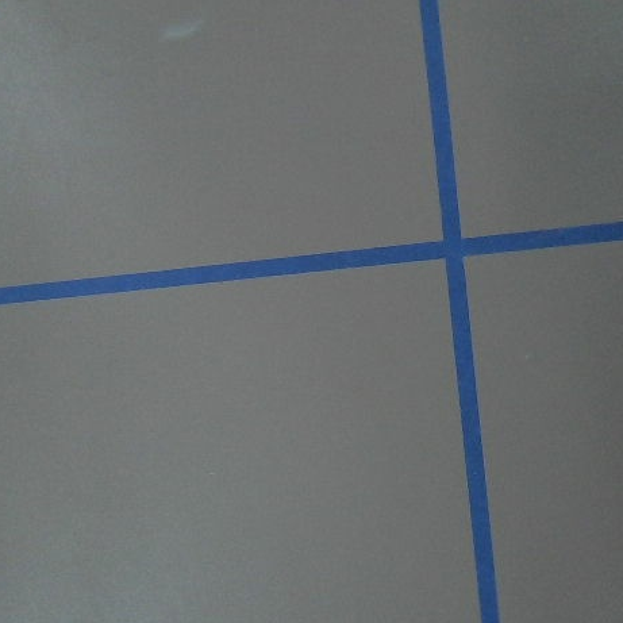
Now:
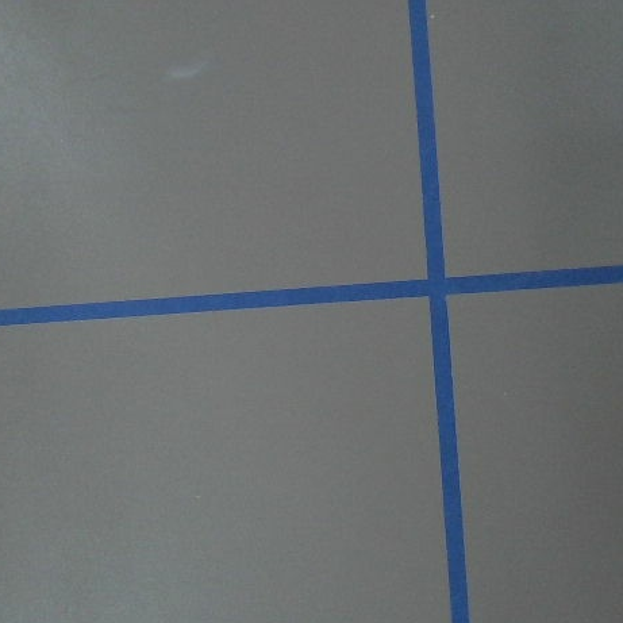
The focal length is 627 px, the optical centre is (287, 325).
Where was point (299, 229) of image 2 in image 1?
[307, 192]
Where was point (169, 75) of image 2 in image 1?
[164, 34]
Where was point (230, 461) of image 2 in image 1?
[243, 437]
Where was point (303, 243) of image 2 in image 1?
[312, 208]
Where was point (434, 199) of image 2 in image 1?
[448, 156]
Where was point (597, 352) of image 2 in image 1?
[621, 310]
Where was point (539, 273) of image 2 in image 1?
[559, 231]
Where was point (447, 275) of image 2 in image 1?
[464, 235]
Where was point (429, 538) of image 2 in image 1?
[451, 508]
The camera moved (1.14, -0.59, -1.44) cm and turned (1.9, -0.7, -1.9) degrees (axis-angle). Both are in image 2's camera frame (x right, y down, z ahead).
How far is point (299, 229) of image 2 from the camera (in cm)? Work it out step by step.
Match in image 1: (307, 192)
Lens distortion: small
Without the rotation = (307, 192) rotated by (-1.9, 0.7, 1.9) degrees = (319, 214)
Disparity in x = 319 - 299 = 20 px
Pixels from centre = 319 - 287 = 32 px
Depth = (focal length * move right - pixels from centre * move ahead) / disparity = (627 * 1.14 - 32 * (-1.44)) / 20 = (714.78 - (-46.08)) / 20 = 760.86 / 20 = 38.0 cm
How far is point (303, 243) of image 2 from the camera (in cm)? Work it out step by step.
Match in image 1: (312, 208)
Lens distortion: small
Without the rotation = (312, 208) rotated by (-1.9, 0.7, 1.9) degrees = (323, 230)
Disparity in x = 323 - 303 = 20 px
Pixels from centre = 323 - 287 = 36 px
Depth = (focal length * move right - pixels from centre * move ahead) / disparity = (627 * 1.14 - 36 * (-1.44)) / 20 = (714.78 - (-51.84)) / 20 = 766.62 / 20 = 38.3 cm
